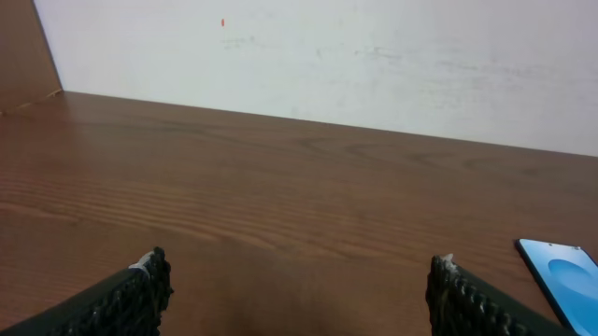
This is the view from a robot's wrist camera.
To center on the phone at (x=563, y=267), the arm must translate right.
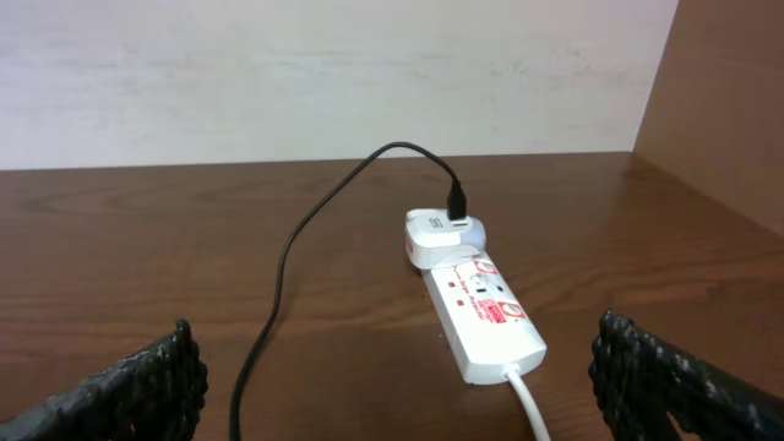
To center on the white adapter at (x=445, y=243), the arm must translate right.
